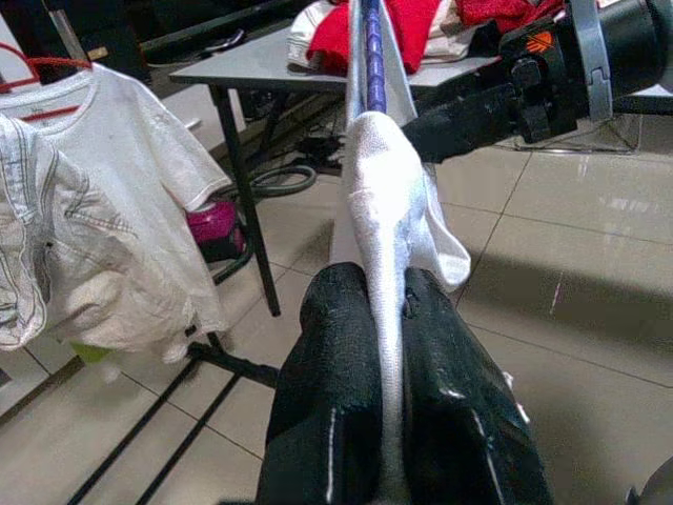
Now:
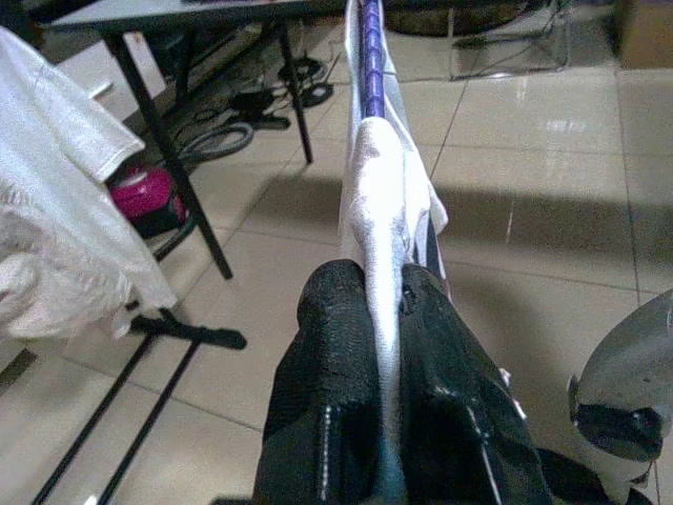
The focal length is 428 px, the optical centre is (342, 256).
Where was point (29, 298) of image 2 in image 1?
[108, 311]
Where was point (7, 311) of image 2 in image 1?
[87, 321]
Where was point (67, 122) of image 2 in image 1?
[172, 159]
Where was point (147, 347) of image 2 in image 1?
[191, 371]
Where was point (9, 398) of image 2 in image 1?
[59, 398]
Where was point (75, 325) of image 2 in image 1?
[140, 344]
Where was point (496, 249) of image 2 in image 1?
[548, 328]
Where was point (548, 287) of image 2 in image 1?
[600, 376]
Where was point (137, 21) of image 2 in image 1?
[247, 79]
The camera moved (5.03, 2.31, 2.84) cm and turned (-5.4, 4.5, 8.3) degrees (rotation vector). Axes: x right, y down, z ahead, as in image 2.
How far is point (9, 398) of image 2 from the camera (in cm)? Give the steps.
Same point in image 1: (59, 398)
Lens distortion: small
With the camera's turn undone = (59, 398) rotated by (5.4, -4.5, -8.3) degrees = (40, 403)
Shift in x = 40 - 9 = 31 px
Pixels from centre = 40 - 342 = -302 px
Depth = (focal length * move right - pixels from centre * move ahead) / shift = (428 * 5.03 - (-302) * 2.84) / 31 = (2152.84 - (-857.68)) / 31 = 3010.52 / 31 = 97.1 cm
